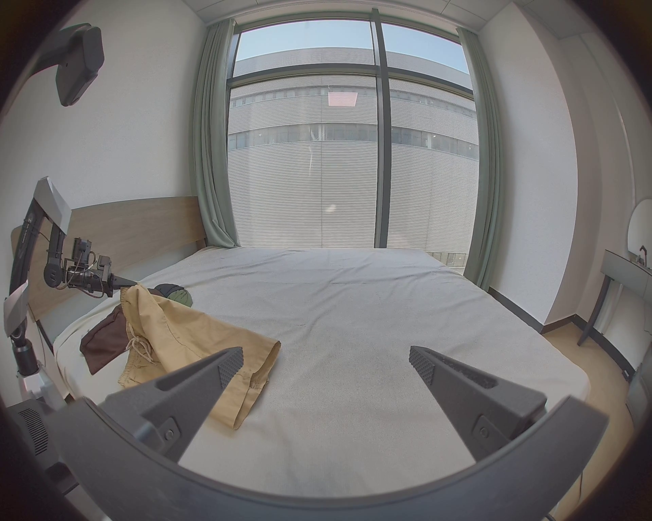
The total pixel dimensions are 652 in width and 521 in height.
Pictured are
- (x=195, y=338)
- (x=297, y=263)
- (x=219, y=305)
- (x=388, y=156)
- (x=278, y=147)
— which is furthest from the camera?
(x=278, y=147)

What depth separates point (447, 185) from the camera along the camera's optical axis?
4.239 ft

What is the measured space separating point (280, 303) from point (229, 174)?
1445mm

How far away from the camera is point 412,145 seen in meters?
1.220

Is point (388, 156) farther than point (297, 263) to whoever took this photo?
Yes

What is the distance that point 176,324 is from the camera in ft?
1.288

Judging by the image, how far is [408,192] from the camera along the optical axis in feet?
4.418

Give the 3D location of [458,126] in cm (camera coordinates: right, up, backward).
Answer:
(122.1, 122.8, -110.7)

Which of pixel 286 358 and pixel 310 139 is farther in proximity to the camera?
pixel 310 139

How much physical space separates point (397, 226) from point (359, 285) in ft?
2.943

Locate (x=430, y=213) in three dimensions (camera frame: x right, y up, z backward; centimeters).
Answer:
(92.4, 41.4, -138.4)

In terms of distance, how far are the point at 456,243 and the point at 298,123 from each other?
181.5cm

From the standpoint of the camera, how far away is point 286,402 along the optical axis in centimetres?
29.1

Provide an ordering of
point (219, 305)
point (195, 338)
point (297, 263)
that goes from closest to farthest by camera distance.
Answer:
point (195, 338)
point (219, 305)
point (297, 263)

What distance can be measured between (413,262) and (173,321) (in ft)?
4.117

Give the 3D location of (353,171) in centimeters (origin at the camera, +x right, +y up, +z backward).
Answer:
(24.4, 76.9, -140.7)

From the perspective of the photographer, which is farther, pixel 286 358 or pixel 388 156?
pixel 388 156

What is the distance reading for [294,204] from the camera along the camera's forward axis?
1.513 meters

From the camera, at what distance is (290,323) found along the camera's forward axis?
53.5cm

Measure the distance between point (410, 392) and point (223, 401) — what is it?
1.238 feet

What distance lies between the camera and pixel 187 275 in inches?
33.10

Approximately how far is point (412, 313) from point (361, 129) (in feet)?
4.935

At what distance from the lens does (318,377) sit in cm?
35.1
